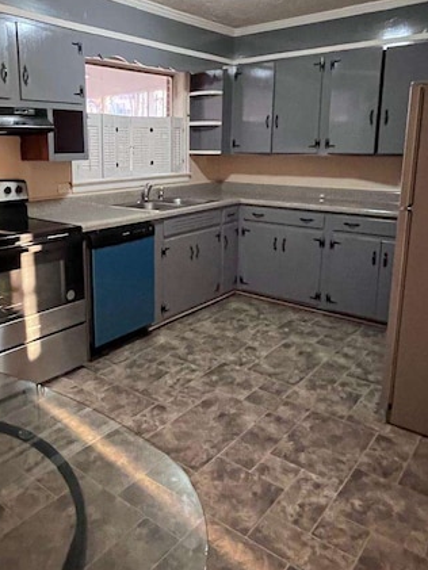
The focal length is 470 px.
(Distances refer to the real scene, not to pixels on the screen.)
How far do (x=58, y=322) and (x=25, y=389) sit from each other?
3.22 feet

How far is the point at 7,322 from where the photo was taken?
99.4 inches

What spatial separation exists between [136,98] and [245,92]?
111 cm

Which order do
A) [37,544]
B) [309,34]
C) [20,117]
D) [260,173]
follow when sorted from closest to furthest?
1. [37,544]
2. [20,117]
3. [309,34]
4. [260,173]

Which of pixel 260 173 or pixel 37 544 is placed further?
pixel 260 173

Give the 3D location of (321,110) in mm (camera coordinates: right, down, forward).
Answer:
(914, -1556, 4111)

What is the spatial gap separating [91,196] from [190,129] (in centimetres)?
144

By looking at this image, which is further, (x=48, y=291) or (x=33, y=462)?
(x=48, y=291)

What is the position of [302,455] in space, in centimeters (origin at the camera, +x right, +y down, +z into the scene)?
(40, 79, 240)

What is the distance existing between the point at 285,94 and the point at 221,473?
11.0 feet

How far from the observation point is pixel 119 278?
3.23 metres

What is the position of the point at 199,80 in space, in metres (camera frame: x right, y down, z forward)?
(-0.16, -2.03, 4.42)

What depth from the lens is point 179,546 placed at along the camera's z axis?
125cm

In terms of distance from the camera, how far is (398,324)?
2.62 metres

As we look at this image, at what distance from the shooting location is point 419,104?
230 cm

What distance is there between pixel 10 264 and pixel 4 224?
0.56 metres

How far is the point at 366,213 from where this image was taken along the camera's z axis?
3.86 metres

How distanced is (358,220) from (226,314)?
133cm

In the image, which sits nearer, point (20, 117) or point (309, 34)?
point (20, 117)

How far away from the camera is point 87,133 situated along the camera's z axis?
326 cm

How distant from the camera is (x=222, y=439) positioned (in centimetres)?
246

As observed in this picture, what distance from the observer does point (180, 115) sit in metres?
4.36

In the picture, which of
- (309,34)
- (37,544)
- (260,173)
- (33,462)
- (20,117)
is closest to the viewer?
(37,544)
